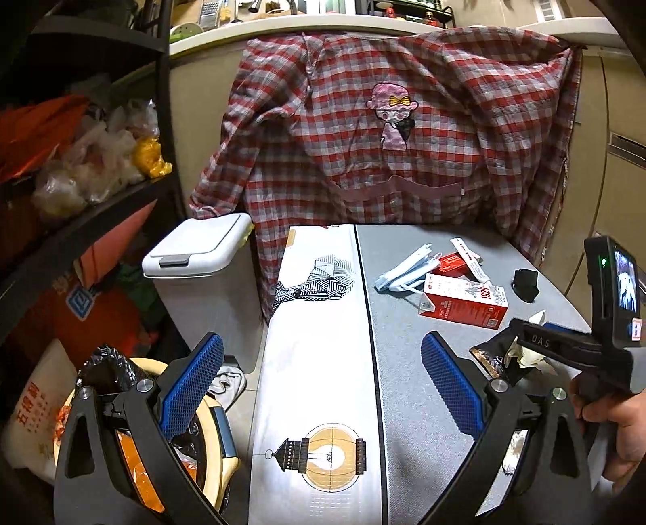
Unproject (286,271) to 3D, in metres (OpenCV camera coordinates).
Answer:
(-0.061, 0.015, 0.404)

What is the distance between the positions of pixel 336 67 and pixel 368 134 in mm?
178

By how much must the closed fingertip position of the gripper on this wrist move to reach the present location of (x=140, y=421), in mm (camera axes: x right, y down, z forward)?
(-53, 11, -84)

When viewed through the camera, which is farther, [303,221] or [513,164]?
[303,221]

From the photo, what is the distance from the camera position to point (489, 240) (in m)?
0.483

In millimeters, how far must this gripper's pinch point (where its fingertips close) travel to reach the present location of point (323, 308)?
193

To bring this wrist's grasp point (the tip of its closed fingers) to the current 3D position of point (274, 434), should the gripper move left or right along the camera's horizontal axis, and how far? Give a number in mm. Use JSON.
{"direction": "left", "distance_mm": 44}

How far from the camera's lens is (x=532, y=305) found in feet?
0.972

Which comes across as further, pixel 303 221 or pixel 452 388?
pixel 303 221

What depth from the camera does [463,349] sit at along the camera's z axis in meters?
0.248

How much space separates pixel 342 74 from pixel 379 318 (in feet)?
1.638

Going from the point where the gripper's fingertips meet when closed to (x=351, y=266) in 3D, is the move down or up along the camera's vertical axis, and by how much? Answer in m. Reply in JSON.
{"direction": "up", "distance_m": 0.029}

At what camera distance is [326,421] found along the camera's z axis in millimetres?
190

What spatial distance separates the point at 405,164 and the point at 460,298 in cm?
33.1

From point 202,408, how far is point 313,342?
0.494 ft

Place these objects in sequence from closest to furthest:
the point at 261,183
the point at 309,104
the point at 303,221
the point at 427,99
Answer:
1. the point at 427,99
2. the point at 309,104
3. the point at 261,183
4. the point at 303,221

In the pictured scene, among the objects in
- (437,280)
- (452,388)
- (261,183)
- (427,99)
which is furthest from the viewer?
(261,183)

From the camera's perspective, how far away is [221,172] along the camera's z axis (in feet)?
1.650

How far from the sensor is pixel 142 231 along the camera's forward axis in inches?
21.06

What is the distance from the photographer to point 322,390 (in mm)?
220

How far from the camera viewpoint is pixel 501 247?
45.1cm

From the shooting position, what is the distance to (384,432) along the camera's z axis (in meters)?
0.176

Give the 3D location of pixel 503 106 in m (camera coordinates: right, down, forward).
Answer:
(0.301, -0.263, 0.271)

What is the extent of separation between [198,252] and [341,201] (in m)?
0.326

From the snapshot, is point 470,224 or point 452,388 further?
point 470,224

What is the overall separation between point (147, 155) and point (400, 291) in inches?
24.75

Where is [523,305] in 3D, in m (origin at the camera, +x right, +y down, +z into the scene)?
(0.321, 0.068, 0.300)
